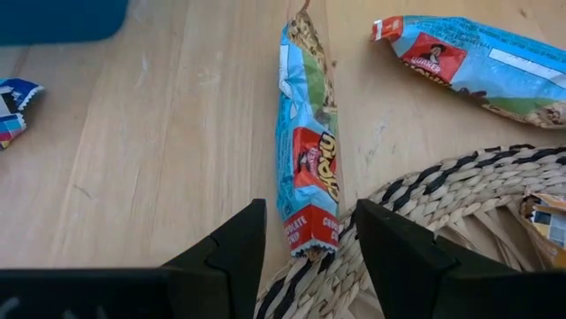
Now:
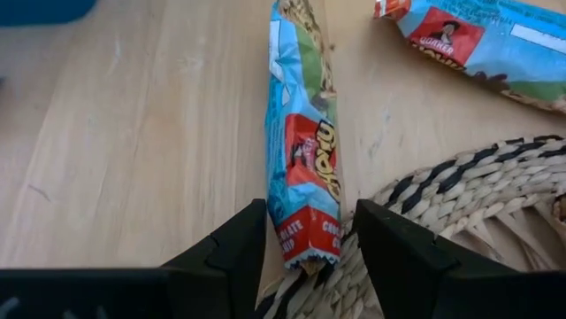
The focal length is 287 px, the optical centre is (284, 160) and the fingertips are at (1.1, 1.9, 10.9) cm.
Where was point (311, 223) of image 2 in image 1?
[313, 218]
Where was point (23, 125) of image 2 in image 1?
[65, 133]
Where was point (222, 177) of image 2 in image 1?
[238, 178]
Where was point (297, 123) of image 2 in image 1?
[303, 135]
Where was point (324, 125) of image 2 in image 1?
[325, 136]
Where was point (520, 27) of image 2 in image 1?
[497, 50]
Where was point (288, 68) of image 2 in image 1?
[296, 87]
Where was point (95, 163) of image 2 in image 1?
[129, 166]
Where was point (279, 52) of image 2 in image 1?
[287, 73]
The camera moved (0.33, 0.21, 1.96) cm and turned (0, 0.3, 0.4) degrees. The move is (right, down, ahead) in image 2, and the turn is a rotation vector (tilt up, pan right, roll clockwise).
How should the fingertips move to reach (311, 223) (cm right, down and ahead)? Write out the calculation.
Match in image 1: (313, 218)
Lens distortion: small
Corrected for the turn = (313, 218) rotated by (0, -0.3, -0.4) degrees = (312, 218)
Shift in y = 218 - 223 = -5 px, too small to triangulate
Depth ≈ 9.5 cm
Right of the camera = (x - centre x) * depth / focal length = (311 - 284) * 9.5 / 287 = 0.9 cm
Down from the camera = (y - centre y) * depth / focal length = (223 - 160) * 9.5 / 287 = 2.1 cm
From the fingertips = (right, down, depth) - fingertips = (0.9, 2.1, 9.5) - (1.1, 1.9, 10.9) = (-0.2, 0.2, -1.4) cm
Is that point where the fingertips would close? yes
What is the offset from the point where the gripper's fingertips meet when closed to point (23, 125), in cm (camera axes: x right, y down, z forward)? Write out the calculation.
Match in image 1: (65, 133)
Lens distortion: small
Corrected for the turn = (65, 133) rotated by (0, -0.3, -0.4) degrees = (62, 134)
Shift in x = 62 - 23 = 39 px
Pixels from centre = 62 - 284 = -222 px
Depth = (focal length * move right - pixels from centre * move ahead) / shift = (287 * 0.33 - (-222) * 1.96) / 39 = (94.71 - (-435.12)) / 39 = 529.83 / 39 = 13.6 cm
Right of the camera ≈ -12.6 cm
Down from the camera ≈ -1.7 cm
From the fingertips = (right, down, depth) - fingertips = (-12.6, -1.7, 13.6) - (1.1, 1.9, 10.9) = (-13.7, -3.6, 2.7) cm
Is that point where the fingertips would close? no
